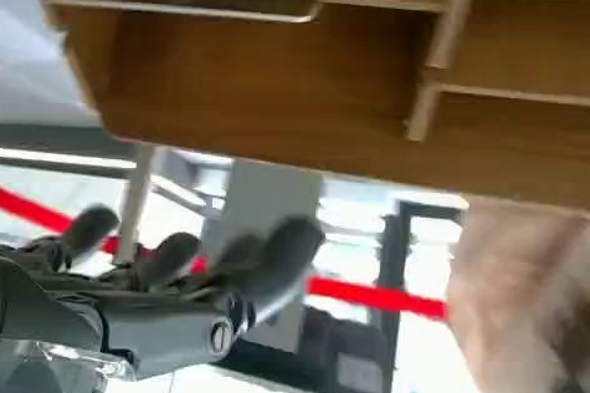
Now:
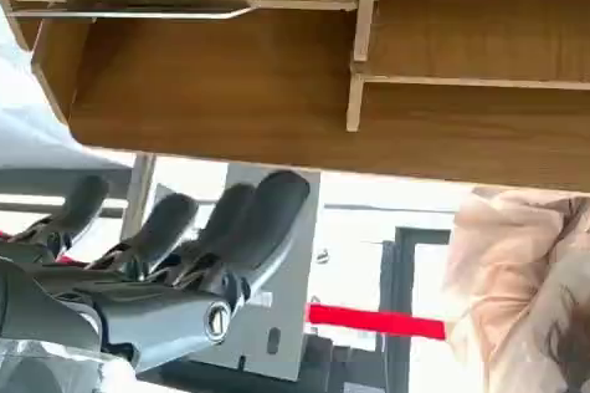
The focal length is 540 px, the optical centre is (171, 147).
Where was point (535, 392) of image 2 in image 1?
[534, 381]
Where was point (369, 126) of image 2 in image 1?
[434, 137]
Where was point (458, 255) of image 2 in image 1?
[467, 244]
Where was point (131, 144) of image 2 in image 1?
[165, 139]
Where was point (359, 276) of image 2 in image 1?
[357, 248]
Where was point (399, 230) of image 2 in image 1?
[400, 204]
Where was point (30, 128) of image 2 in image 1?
[35, 86]
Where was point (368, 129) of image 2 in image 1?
[432, 141]
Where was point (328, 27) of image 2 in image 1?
[390, 22]
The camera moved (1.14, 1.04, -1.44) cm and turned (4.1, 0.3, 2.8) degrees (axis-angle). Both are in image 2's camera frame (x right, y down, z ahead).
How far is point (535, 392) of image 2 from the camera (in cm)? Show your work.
In image 1: (534, 381)
Lens distortion: too large to triangulate
Depth by eye ≈ 64.5 cm
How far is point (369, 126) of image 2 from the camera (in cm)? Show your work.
In image 1: (434, 137)
Lens distortion: small
Corrected for the turn = (434, 137) rotated by (-4.1, -0.3, -2.8) degrees = (431, 163)
Parallax in x = 431 - 369 = 62 px
Pixels from centre = 431 - 171 = 260 px
Depth = (focal length * move right - pixels from centre * move ahead) / parallax = (540 * 1.14 - 260 * (-1.44)) / 62 = (615.6 - (-374.4)) / 62 = 990 / 62 = 16.0 cm
